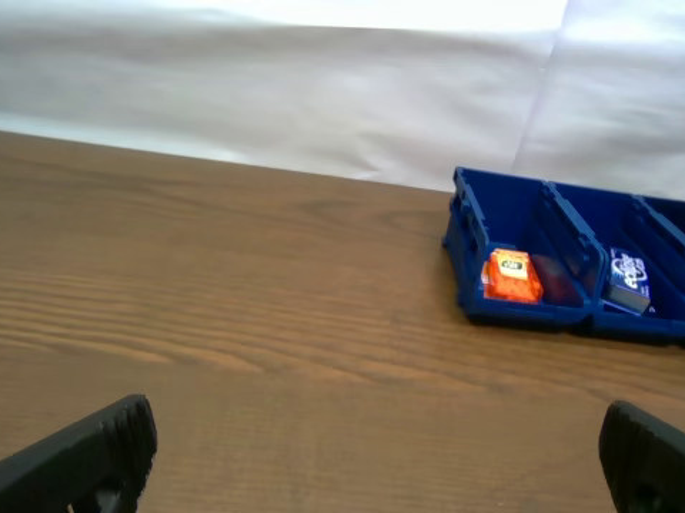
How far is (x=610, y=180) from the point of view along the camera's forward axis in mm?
621

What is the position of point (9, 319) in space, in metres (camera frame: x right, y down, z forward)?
(-0.235, 0.045, 0.339)

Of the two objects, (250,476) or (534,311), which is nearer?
(250,476)

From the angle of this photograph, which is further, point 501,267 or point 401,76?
point 401,76

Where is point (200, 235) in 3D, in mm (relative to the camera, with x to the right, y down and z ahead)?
(-138, -20, 462)

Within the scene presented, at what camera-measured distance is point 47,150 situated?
578 mm

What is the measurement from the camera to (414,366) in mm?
346

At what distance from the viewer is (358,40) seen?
21.21 inches

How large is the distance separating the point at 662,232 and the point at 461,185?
0.20m

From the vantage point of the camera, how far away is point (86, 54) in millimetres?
558

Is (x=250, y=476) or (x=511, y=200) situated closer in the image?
(x=250, y=476)

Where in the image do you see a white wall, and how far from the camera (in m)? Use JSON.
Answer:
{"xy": [280, 86], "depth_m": 0.569}

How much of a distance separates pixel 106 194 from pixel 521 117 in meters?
0.50

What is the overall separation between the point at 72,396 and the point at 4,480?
0.26 metres

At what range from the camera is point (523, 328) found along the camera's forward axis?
40.1 cm

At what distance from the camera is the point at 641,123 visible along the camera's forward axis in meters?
0.58

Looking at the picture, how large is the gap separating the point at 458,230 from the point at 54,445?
414 mm

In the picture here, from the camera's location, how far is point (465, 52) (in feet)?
1.77
